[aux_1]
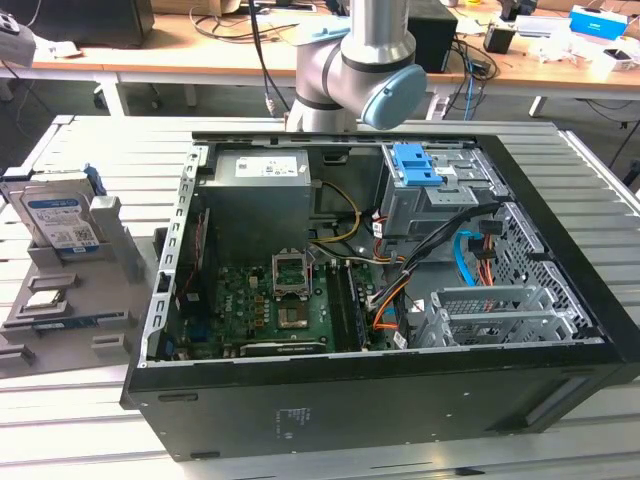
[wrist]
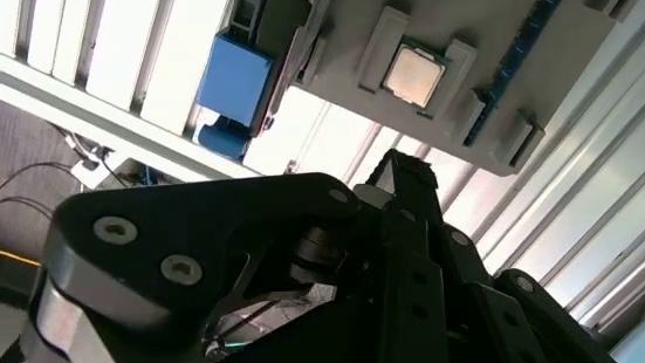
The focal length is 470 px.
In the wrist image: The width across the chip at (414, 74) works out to 3 cm.
